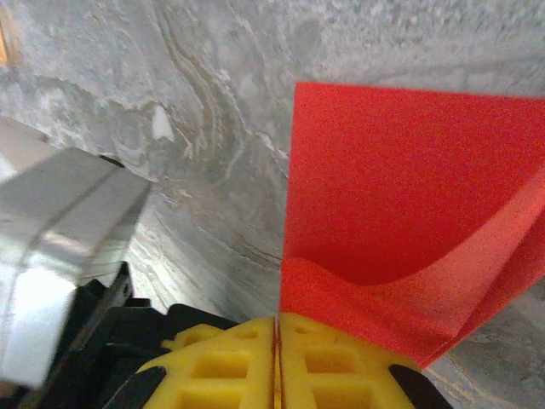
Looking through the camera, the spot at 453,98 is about 7.5 cm away.
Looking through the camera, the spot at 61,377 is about 9.6 cm away.
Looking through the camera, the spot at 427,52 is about 7.8 cm away.
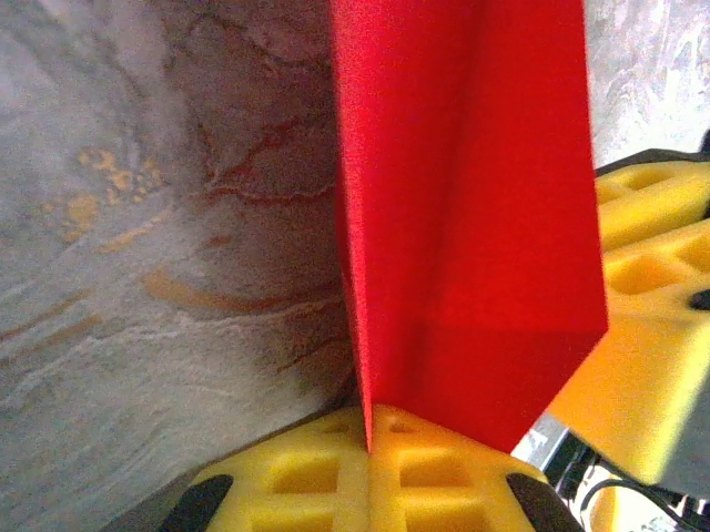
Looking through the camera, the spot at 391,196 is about 7.7 cm away.
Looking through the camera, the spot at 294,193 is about 6.6 cm away.
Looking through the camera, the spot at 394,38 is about 6.8 cm away.
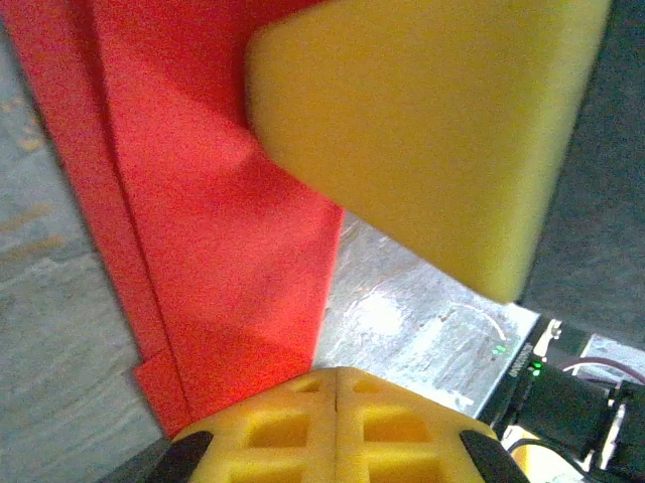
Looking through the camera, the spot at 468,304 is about 17.4 cm away.
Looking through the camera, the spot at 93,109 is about 4.1 cm away.
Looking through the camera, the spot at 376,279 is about 10.2 cm away.
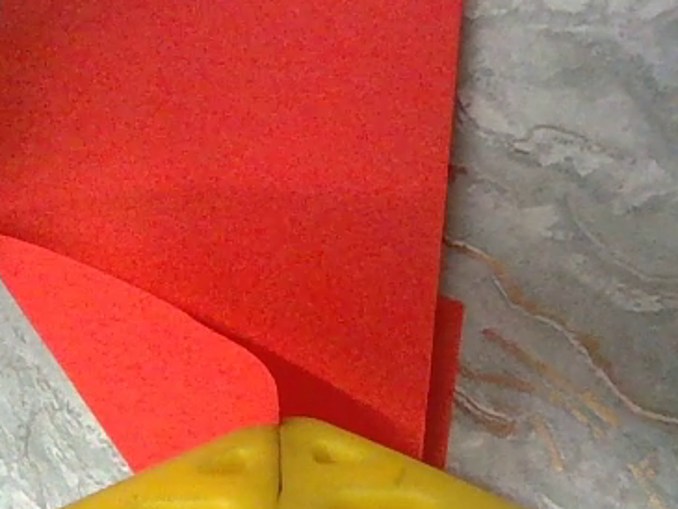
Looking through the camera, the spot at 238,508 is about 7.2 cm away.
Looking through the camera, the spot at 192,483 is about 7.6 cm away.
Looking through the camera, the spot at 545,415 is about 11.7 cm away.
